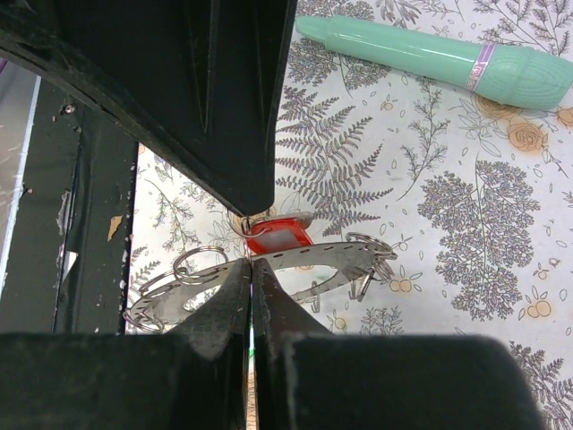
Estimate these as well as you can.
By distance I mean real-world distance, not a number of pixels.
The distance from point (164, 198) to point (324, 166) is 0.15 metres.
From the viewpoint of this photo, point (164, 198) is 0.35 metres away.
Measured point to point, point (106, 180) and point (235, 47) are 0.31 metres apart.
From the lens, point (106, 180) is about 0.36 metres away.
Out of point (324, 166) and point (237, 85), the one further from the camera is point (324, 166).
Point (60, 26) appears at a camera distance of 0.07 metres.
